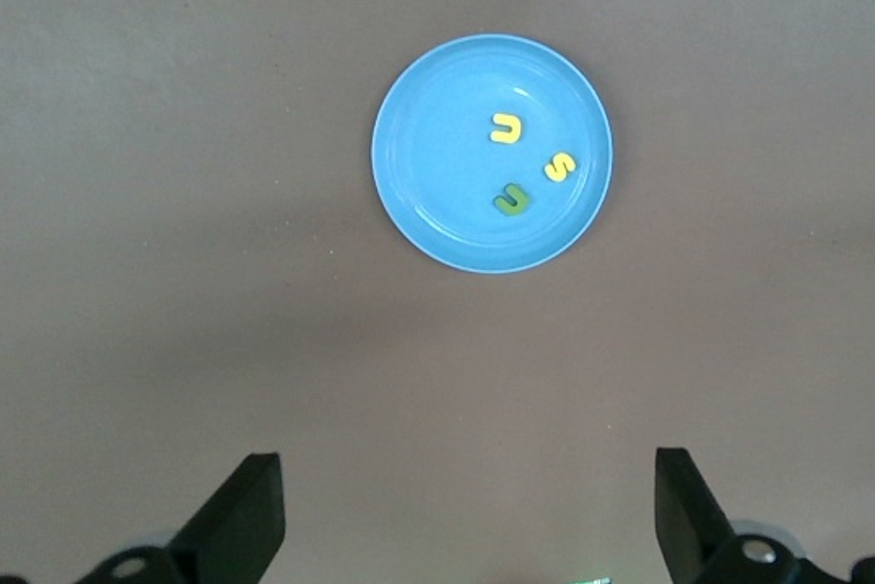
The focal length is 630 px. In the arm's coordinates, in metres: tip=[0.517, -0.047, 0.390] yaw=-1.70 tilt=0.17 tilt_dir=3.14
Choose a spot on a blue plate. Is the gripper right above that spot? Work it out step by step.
Blue plate: at (487, 194)
Where the gripper would land: (489, 182)
Error right in the image ~ -0.002 m
Error up in the image ~ -0.009 m
Image right, in the arm's axes = (cos(yaw), sin(yaw)) = (cos(-1.70), sin(-1.70)) = (-0.129, -0.992)
Image up, in the arm's axes = (-sin(yaw), cos(yaw)) = (0.992, -0.129)
Move = error right * image right + error up * image up = -0.002 * (-0.129, -0.992) + (-0.009) * (0.992, -0.129) = (-0.009, 0.003) m
New position = tip + move = (0.517, -0.047) + (-0.009, 0.003) = (0.508, -0.044) m
Length of the move = sqrt((-0.009)**2 + 0.003**2) = 0.009 m
Lined up (within 0.02 m)? 0.009 < 0.02, so yes
